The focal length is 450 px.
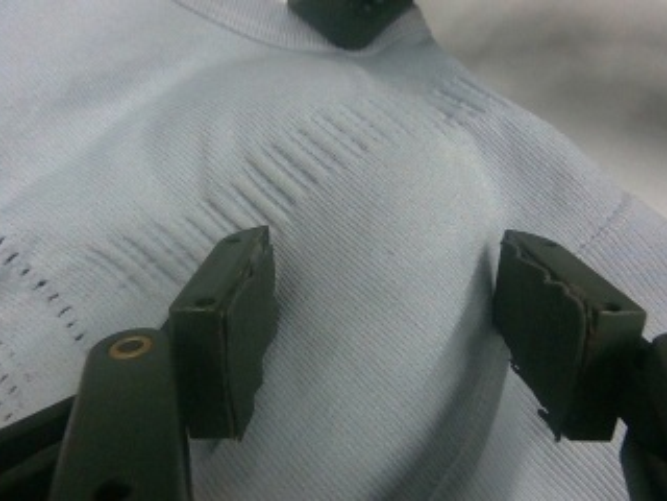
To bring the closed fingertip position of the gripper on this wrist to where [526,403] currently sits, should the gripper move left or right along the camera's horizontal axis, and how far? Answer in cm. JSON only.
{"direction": "right", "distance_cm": 3.1}

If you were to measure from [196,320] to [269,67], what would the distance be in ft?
0.299

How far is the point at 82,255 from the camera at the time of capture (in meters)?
0.103

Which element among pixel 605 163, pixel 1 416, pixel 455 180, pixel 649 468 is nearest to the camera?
pixel 649 468

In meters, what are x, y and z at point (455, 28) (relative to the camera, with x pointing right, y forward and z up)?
(0.052, 0.190, 0.094)

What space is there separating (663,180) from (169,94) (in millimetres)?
175

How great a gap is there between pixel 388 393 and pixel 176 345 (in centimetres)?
4.4

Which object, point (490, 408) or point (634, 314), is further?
point (490, 408)

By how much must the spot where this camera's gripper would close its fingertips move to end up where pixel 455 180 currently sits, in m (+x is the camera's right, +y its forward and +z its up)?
(0.019, 0.001, 0.025)

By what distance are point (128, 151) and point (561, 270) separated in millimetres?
106

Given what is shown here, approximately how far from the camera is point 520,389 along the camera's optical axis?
10.0 centimetres

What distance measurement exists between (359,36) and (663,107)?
13.7cm

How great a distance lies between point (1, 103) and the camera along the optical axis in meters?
0.120

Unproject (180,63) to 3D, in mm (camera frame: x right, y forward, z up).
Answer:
(-45, 133, 55)

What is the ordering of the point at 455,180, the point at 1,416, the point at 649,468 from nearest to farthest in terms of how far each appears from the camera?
1. the point at 649,468
2. the point at 1,416
3. the point at 455,180

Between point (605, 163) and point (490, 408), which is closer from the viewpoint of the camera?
point (490, 408)

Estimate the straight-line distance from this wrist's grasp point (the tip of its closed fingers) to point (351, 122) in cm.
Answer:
4.2

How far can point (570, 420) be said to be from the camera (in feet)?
0.234

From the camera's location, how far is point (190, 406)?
0.071 meters

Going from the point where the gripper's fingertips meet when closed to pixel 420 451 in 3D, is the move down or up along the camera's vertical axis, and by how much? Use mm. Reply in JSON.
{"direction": "down", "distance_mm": 33}

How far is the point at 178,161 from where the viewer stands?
0.382 feet

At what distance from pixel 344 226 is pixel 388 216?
0.011m

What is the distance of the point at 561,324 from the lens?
73 millimetres

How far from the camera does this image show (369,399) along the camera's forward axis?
0.091m

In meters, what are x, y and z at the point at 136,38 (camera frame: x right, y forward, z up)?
(-0.057, 0.132, 0.062)

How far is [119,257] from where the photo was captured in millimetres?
103

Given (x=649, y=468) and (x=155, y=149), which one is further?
(x=155, y=149)
